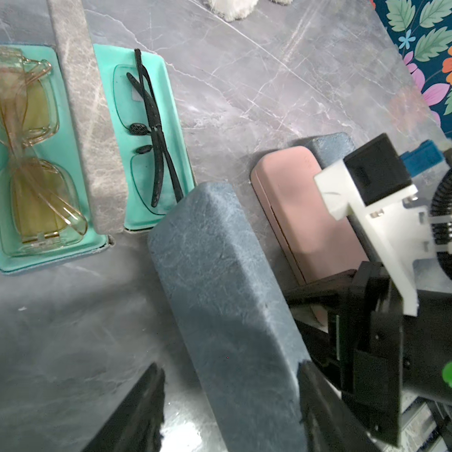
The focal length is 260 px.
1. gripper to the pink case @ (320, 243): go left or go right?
right
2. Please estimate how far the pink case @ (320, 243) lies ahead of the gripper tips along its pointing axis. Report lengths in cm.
13.8
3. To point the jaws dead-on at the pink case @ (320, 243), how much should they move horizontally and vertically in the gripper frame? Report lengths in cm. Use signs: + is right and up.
(7.5, -2.7)
